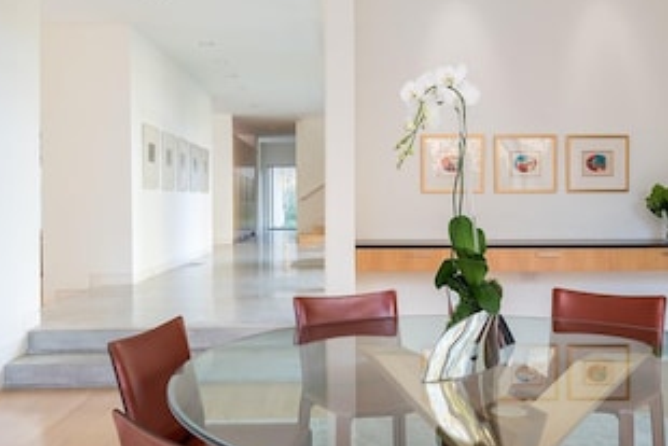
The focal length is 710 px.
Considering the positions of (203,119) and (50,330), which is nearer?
(50,330)

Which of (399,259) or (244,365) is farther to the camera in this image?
(399,259)

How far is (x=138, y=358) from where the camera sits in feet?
6.73

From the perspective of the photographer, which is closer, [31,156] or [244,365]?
[244,365]

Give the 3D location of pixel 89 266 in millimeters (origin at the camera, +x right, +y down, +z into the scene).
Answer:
(-2600, 471, 7806)

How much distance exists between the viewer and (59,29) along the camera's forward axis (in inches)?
305

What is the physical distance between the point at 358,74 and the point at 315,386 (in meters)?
3.40

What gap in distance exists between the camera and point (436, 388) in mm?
1893

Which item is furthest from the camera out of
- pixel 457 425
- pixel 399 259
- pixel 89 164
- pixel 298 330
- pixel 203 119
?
pixel 203 119

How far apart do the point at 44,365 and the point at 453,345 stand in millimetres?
3584

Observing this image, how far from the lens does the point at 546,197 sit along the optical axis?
5.07 metres

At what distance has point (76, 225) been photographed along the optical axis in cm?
787

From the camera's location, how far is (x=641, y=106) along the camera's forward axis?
5.03m

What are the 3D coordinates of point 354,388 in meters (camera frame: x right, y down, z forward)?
(0.06, 0.47, 2.01)

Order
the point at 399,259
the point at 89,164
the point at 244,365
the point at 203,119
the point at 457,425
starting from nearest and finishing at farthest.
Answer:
the point at 457,425 → the point at 244,365 → the point at 399,259 → the point at 89,164 → the point at 203,119

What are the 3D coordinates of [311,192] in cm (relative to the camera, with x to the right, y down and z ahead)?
(-47, -65, 1567)

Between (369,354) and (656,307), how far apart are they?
1.21m

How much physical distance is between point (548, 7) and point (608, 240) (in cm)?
171

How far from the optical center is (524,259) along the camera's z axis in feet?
14.6

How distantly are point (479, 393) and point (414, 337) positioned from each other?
821mm

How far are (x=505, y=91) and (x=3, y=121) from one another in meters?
3.39

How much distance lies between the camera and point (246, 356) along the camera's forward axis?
2394 millimetres

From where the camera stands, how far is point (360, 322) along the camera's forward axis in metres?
3.01
